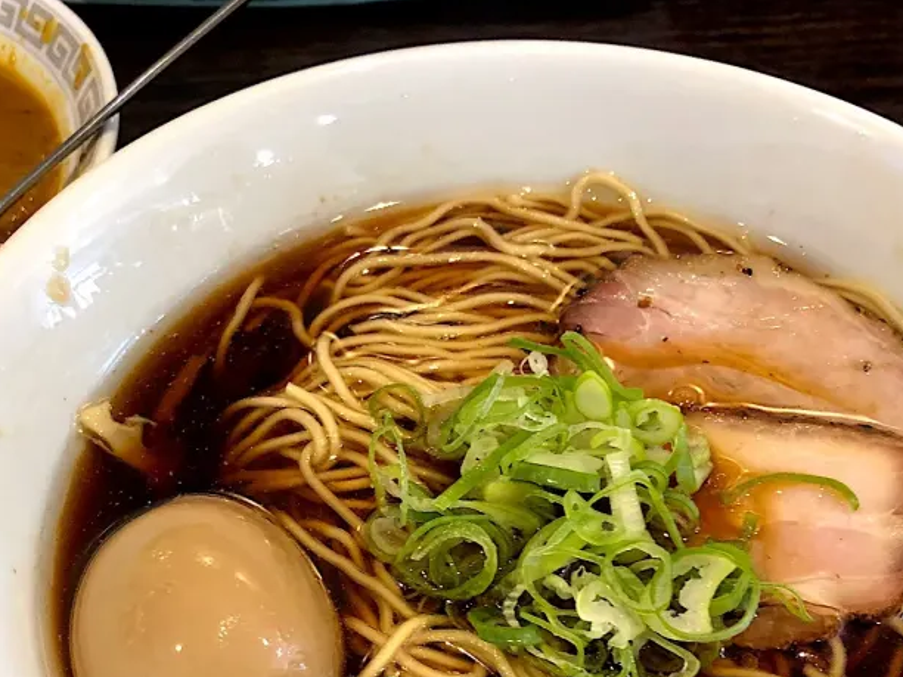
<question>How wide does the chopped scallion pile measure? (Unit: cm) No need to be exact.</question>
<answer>7</answer>
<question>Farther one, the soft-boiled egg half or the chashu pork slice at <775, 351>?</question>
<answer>chashu pork slice</answer>
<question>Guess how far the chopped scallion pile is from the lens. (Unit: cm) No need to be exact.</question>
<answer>23</answer>
